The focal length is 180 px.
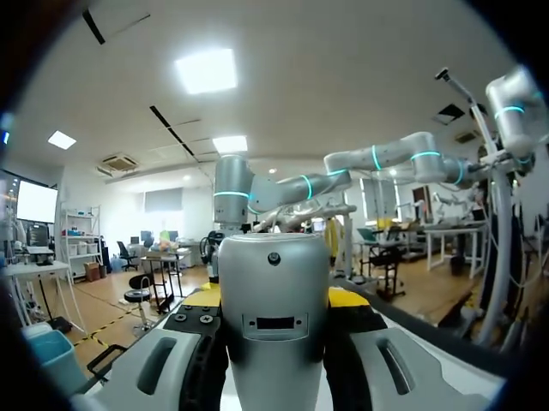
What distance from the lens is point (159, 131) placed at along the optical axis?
2.22 meters

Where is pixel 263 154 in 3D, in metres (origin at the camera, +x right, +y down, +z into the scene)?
(-0.328, -1.261, 3.861)

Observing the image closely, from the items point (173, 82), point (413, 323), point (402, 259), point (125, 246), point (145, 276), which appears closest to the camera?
point (413, 323)

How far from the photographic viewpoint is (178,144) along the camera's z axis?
2811mm

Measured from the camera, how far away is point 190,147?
3060mm

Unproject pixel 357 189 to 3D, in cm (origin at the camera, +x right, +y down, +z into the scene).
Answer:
(236.4, -66.3, 509.0)

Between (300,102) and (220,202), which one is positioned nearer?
(220,202)

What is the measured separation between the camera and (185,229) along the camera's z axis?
4682 millimetres

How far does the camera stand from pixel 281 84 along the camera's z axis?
5.758 feet

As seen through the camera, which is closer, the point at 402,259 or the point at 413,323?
the point at 413,323

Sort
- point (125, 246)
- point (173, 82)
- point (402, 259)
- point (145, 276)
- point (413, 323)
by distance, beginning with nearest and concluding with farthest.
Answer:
point (413, 323), point (145, 276), point (173, 82), point (402, 259), point (125, 246)

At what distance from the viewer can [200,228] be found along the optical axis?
4767mm

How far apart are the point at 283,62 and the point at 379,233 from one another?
13.539 ft

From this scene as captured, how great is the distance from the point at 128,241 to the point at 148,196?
1562 mm

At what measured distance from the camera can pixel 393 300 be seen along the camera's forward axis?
1.70 metres

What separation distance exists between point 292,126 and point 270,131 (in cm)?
39.7

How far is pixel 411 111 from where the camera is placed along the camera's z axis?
1990 millimetres

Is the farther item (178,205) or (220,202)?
(178,205)

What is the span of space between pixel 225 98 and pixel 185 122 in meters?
0.80

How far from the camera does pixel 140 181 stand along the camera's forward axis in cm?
384.1

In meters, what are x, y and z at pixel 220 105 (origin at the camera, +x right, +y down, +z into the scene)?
(-0.763, -1.402, 2.020)

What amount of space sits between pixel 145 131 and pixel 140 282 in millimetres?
2296

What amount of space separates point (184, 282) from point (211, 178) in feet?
9.25
